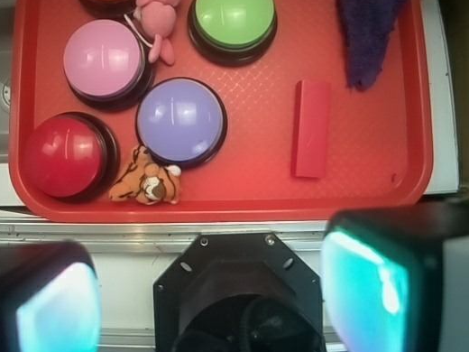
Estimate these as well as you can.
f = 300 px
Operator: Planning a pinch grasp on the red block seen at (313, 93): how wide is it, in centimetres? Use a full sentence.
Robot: Side to side, the width of the red block seen at (313, 93) is about 3.1 cm.
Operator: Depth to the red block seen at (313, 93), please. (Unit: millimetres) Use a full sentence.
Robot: From the viewpoint of this photo, the red block seen at (313, 93) is 278 mm away.
